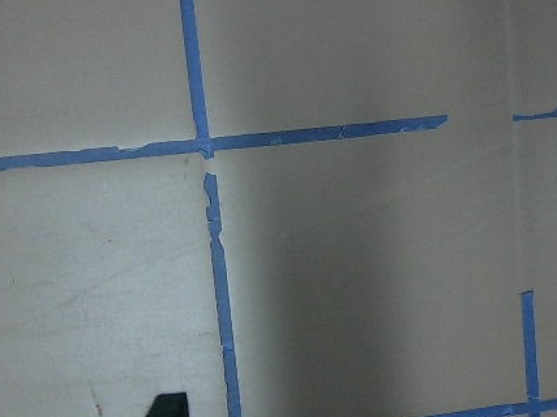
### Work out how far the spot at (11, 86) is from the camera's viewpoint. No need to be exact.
Approx. 18 in

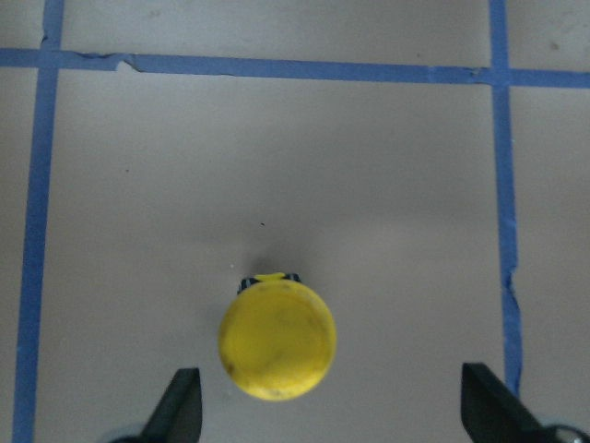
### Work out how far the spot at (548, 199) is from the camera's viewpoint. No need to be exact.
Approx. 10 in

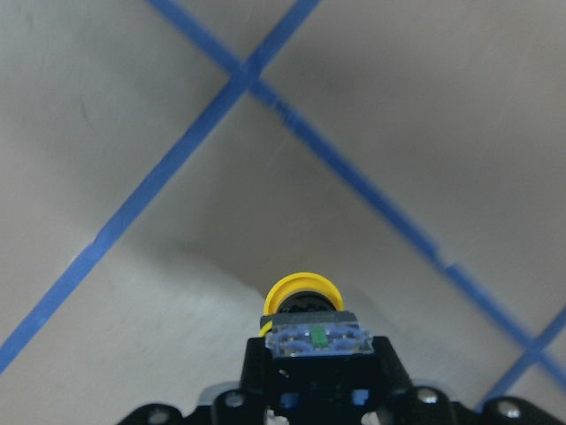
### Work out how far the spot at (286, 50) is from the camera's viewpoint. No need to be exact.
Approx. 9 in

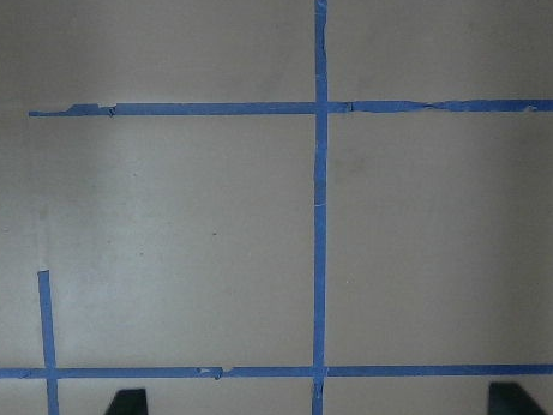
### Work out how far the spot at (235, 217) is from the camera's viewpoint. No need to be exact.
Approx. 20 in

